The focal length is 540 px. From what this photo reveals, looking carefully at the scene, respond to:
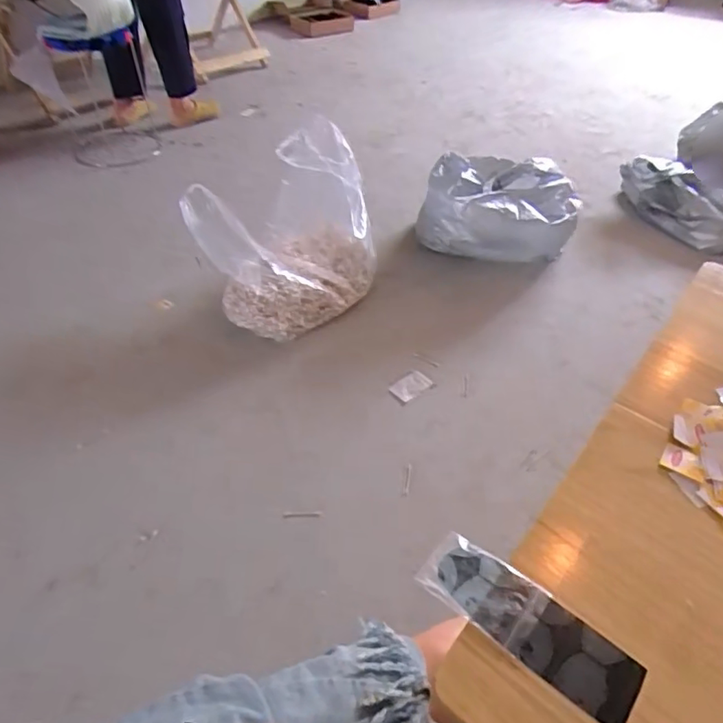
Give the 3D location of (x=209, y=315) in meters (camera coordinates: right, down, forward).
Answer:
(-0.408, -0.123, 1.461)

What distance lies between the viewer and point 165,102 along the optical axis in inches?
88.53

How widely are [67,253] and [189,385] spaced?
645mm

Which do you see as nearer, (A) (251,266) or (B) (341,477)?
(B) (341,477)

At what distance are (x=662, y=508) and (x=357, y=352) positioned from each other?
0.913 metres

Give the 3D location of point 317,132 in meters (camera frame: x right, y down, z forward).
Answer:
(-0.115, -0.604, 1.430)

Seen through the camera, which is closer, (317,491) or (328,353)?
(317,491)

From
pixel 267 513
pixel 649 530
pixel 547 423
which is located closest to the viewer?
pixel 649 530

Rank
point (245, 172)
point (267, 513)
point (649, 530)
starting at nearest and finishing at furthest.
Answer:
point (649, 530), point (267, 513), point (245, 172)

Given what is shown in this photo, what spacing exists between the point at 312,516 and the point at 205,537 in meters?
0.206

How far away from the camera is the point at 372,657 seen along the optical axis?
0.503 meters

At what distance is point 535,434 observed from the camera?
45.46 inches

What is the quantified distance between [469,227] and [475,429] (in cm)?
58.2

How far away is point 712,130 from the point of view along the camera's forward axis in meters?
1.851

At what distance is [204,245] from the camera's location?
1.460 meters

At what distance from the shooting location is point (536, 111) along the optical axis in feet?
8.135

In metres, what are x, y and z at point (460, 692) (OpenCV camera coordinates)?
(0.076, 0.255, 0.418)

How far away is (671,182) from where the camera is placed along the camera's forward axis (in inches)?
68.66

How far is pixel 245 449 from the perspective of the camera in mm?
1156

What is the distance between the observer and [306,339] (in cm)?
139.3

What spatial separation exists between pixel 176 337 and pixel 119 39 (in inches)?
42.28

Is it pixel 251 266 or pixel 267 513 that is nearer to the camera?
pixel 267 513

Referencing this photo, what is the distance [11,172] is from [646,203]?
2.106 m
